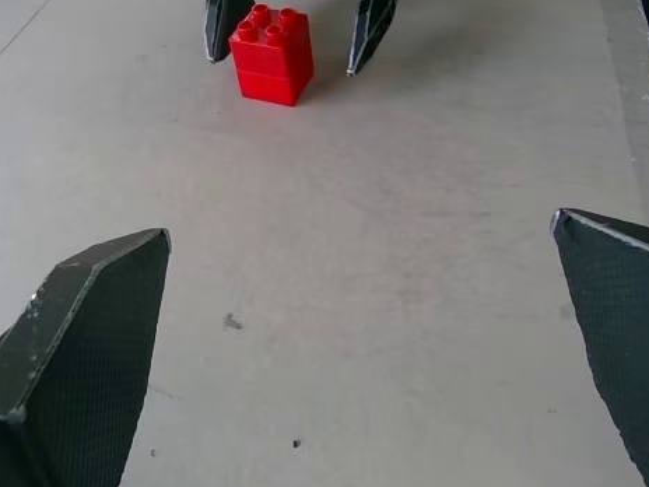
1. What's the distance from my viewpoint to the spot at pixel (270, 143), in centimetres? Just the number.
27.1
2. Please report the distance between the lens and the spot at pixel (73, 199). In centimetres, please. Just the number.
26.2
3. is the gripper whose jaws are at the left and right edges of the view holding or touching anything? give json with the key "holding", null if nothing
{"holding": null}
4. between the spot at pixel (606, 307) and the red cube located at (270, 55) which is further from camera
red cube located at (270, 55)
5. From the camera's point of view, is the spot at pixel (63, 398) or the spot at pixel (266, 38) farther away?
spot at pixel (266, 38)
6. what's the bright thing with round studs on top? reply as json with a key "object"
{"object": "toy building block"}
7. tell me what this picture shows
a wrist camera view between two open dark gripper jaws over a scuffed grey surface, with a red studded toy block between another pair of dark gripper fingers at the top.
